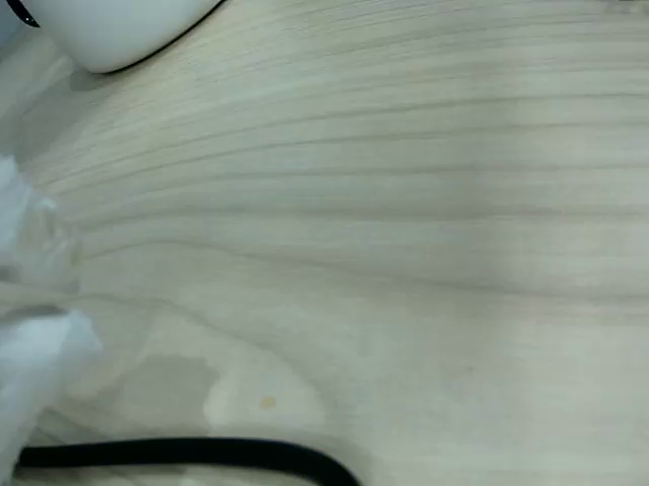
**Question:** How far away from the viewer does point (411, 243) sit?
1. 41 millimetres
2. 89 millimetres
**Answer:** 2

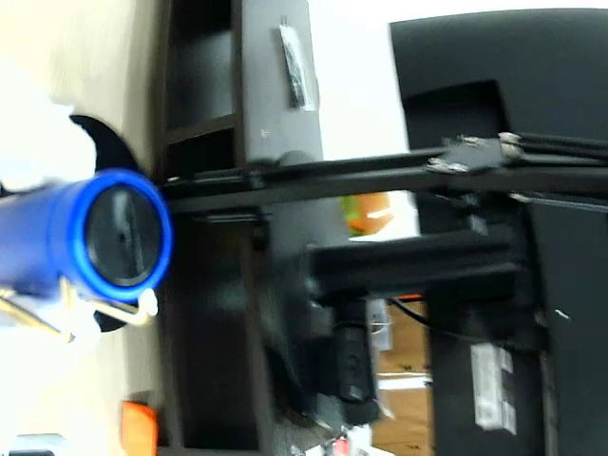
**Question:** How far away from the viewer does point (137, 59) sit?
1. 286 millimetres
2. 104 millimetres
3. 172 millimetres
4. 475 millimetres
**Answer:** 4

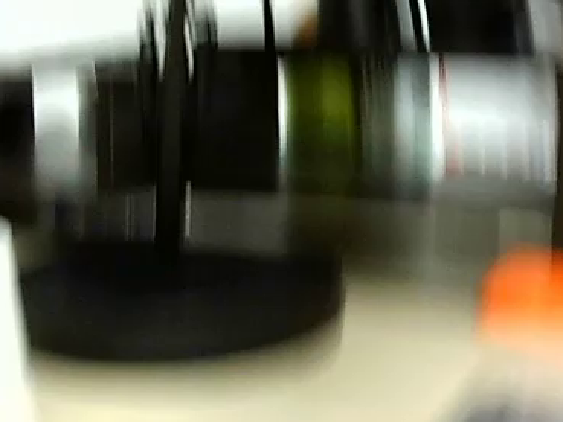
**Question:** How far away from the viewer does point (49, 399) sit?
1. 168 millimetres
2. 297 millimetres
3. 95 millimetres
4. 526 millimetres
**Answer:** 2

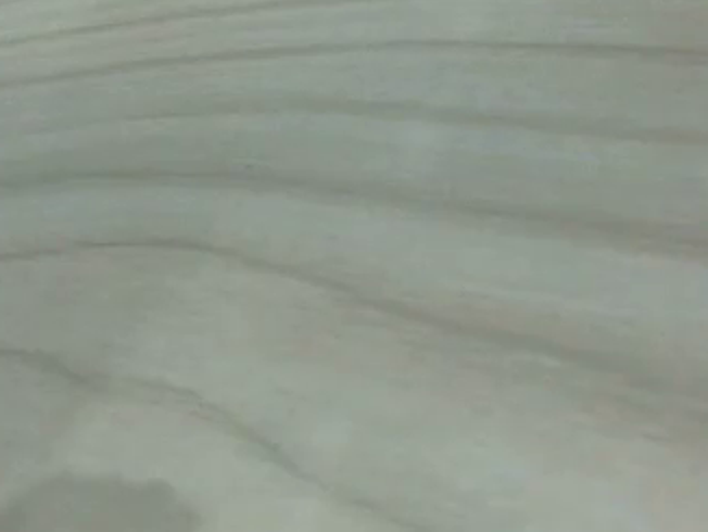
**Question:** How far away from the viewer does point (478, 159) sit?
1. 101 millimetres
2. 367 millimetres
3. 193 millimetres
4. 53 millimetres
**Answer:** 1

